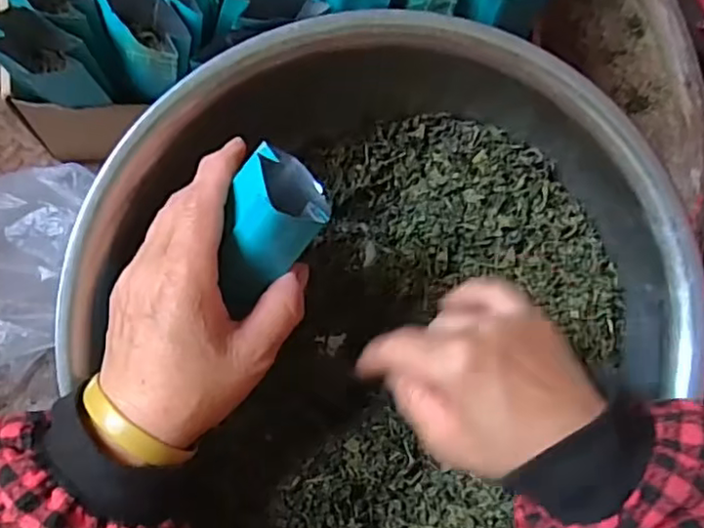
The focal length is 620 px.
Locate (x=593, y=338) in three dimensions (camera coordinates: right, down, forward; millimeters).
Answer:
(140, 44, 364)

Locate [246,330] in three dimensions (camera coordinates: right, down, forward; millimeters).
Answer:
(-50, 32, 290)

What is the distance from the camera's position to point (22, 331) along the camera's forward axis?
14.08 inches

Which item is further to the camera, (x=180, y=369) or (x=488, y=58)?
(x=488, y=58)

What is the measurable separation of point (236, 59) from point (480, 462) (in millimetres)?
235

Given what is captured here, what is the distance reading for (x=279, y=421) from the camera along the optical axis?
1.233ft

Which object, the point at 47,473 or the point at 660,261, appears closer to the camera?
the point at 47,473

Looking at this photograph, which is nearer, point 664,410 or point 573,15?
point 664,410

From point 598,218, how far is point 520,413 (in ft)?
0.508

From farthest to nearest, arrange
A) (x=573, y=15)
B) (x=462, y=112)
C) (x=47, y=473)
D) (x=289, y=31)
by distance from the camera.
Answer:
(x=573, y=15)
(x=462, y=112)
(x=289, y=31)
(x=47, y=473)

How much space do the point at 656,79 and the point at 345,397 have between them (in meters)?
0.352

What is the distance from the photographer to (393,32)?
13.43 inches

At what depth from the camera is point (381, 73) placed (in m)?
0.392

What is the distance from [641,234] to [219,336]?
0.783 feet

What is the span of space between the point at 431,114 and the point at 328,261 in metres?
0.112

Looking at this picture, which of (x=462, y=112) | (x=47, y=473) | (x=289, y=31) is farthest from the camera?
(x=462, y=112)

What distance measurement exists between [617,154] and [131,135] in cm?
25.5

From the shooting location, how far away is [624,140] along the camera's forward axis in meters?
0.344

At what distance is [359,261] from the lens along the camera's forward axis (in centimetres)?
43.1

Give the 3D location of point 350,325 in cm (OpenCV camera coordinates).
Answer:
(-0.2, 4.4, 42.5)

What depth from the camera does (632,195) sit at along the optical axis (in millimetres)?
352

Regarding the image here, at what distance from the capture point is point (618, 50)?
0.508 meters

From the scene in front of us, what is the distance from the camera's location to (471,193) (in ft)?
1.273
